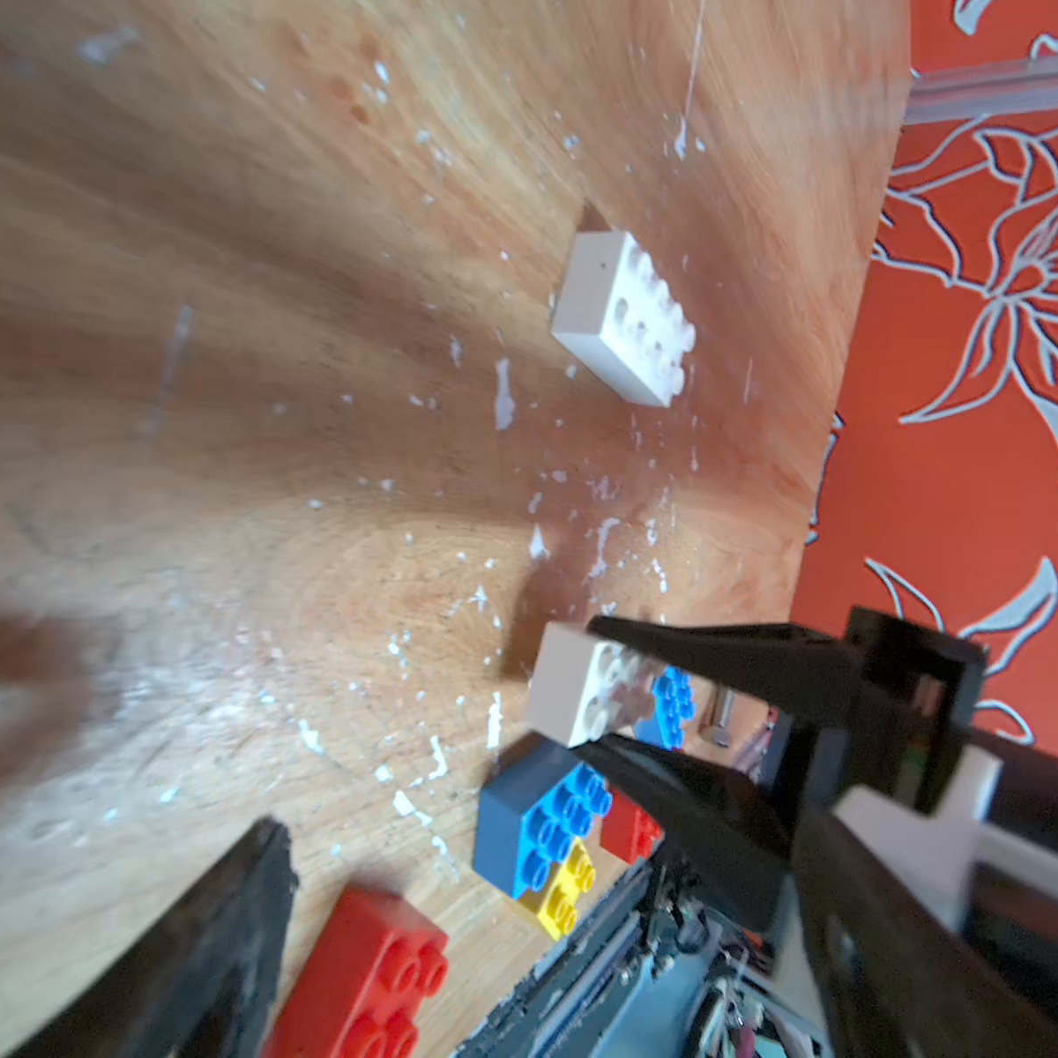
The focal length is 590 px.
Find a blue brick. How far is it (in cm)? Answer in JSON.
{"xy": [544, 802], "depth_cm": 20.8}
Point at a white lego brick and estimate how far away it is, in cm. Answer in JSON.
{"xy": [621, 324], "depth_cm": 18.1}
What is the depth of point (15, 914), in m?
0.096
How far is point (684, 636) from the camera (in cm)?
18.7
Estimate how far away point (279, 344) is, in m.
0.114
